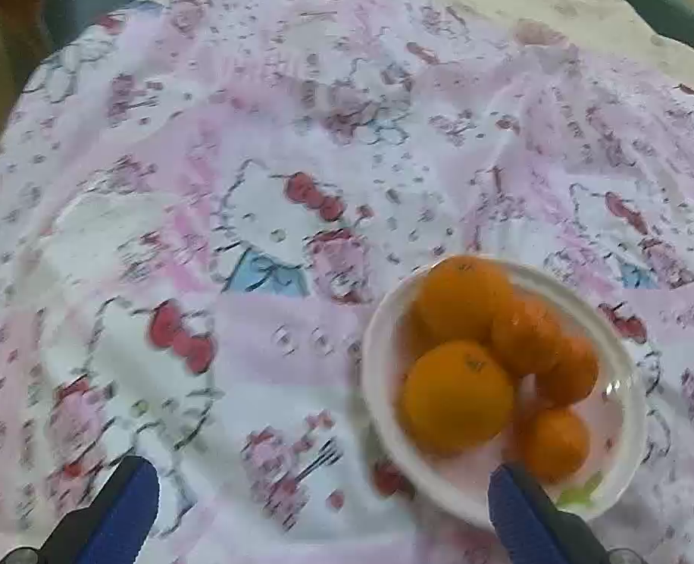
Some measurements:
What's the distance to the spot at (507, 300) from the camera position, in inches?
about 10.3 inches
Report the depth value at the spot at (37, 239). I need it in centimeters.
about 28.0 centimeters
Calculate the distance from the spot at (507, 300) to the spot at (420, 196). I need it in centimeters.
about 13.6 centimeters
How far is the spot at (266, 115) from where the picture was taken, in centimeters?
about 39.2 centimeters
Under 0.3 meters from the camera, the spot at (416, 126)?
nope
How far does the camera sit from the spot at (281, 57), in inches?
about 17.9 inches
